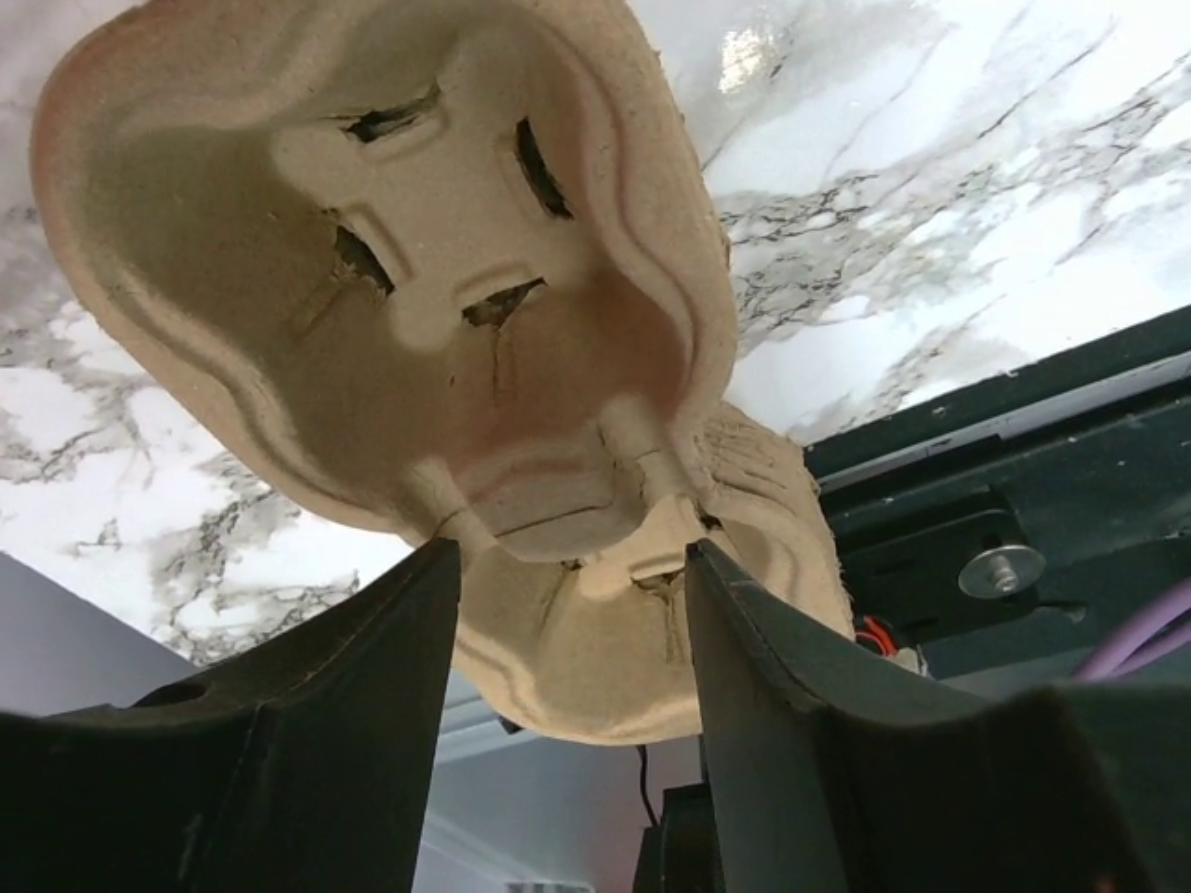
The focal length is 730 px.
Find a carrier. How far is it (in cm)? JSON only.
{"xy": [374, 242], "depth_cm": 16.0}
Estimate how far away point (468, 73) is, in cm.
13.8
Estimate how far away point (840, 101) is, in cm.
16.7
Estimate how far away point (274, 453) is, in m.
0.15
